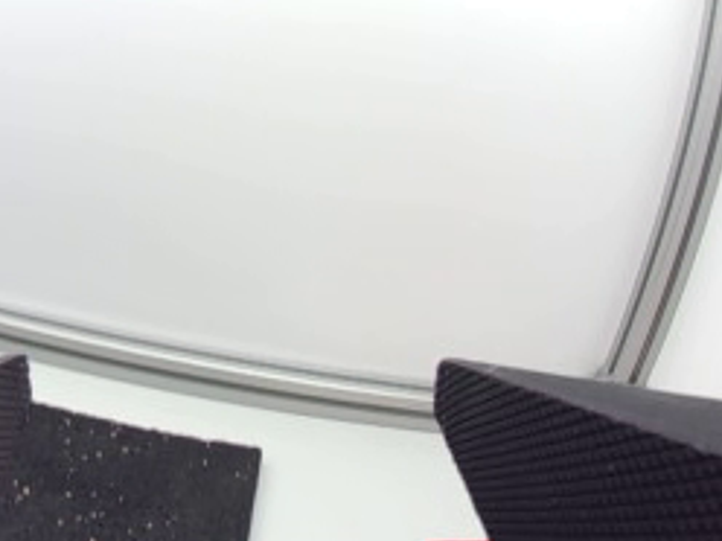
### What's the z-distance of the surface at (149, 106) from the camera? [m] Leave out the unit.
0.568

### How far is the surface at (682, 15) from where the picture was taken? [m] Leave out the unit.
0.563

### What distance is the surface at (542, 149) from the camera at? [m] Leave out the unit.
0.608

